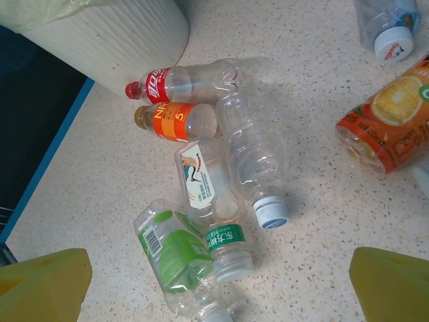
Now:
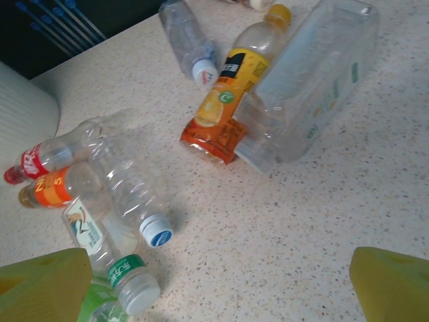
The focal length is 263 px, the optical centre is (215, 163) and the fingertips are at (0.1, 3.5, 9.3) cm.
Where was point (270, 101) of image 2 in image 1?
out of view
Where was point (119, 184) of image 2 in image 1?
[246, 147]
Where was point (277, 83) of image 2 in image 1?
out of view
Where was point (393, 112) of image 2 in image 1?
out of view
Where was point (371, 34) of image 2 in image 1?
out of view
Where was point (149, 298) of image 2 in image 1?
[240, 276]
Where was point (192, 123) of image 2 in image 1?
[366, 110]
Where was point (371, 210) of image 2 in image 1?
out of view
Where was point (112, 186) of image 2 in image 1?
[238, 146]
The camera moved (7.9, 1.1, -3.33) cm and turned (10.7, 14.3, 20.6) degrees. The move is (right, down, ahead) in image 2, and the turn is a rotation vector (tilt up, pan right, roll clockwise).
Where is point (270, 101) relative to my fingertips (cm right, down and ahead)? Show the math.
Match in image 1: out of view, so can't triangulate
Estimated depth ≈ 22.1 cm
Right of the camera = (x - centre x) * depth / focal length = (270 - 215) * 22.1 / 263 = 4.6 cm
Down from the camera = (y - centre y) * depth / focal length = (101 - 163) * 22.1 / 263 = -5.2 cm
Offset = (right, down, depth) - fingertips = (4.6, -5.2, 22.1) - (0.1, 3.5, 9.3) = (4.5, -8.7, 12.8) cm
Between the fingers? no
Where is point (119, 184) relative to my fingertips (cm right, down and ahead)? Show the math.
Match in image 1: (246, 147)
Lens distortion: small
With the camera's turn undone = (246, 147) rotated by (-10.7, -14.3, -20.6) degrees = (182, 197)
Shift in x = 182 - 119 = 63 px
Pixels from centre = 182 - 215 = -33 px
Depth = (focal length * move right - pixels from centre * move ahead) / shift = (263 * 7.9 - (-33) * (-3.33)) / 63 = (2077.7 - 109.89) / 63 = 1967.81 / 63 = 31.2 cm
Right of the camera = (x - centre x) * depth / focal length = (119 - 215) * 31.2 / 263 = -11.4 cm
Down from the camera = (y - centre y) * depth / focal length = (184 - 163) * 31.2 / 263 = 2.5 cm
Offset = (right, down, depth) - fingertips = (-11.4, 2.5, 31.2) - (0.1, 3.5, 9.3) = (-11.5, -1.0, 21.9) cm
Between the fingers? no
